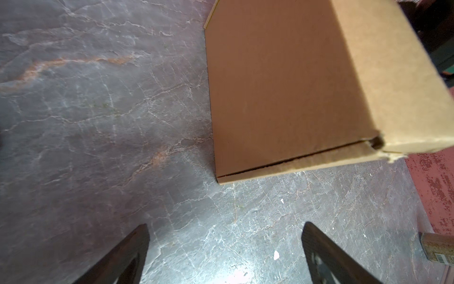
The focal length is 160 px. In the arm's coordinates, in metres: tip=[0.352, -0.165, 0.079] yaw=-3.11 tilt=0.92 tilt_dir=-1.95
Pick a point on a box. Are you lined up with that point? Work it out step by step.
Box: at (328, 92)
Going straight down, the gripper lands at: (188, 222)
Gap right in the image ~ 0.029 m
Gap up in the image ~ 0.065 m
Image right, in the arm's axes = (cos(yaw), sin(yaw)) = (cos(-3.11), sin(-3.11)) = (-1.000, -0.032)
Image up, in the arm's axes = (-sin(yaw), cos(yaw)) = (0.032, -1.000)
Move = gap right * image right + gap up * image up = 0.029 * (-1.000, -0.032) + 0.065 * (0.032, -1.000) = (-0.027, -0.066) m
Goal = tip + move = (0.352, -0.165) + (-0.027, -0.066) = (0.325, -0.231) m
Distance to move = sqrt((-0.027)**2 + (-0.066)**2) = 0.071 m
Lined up (within 0.02 m)? 0.071 >= 0.02, so no
